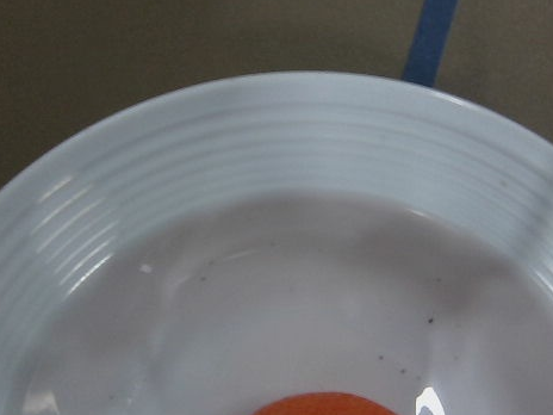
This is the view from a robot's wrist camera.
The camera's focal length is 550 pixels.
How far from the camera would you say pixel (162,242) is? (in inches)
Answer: 5.5 inches
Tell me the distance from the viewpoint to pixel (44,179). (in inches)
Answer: 5.1 inches
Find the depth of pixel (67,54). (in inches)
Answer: 6.4 inches
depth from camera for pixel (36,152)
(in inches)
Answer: 6.5 inches
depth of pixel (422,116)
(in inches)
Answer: 5.2 inches
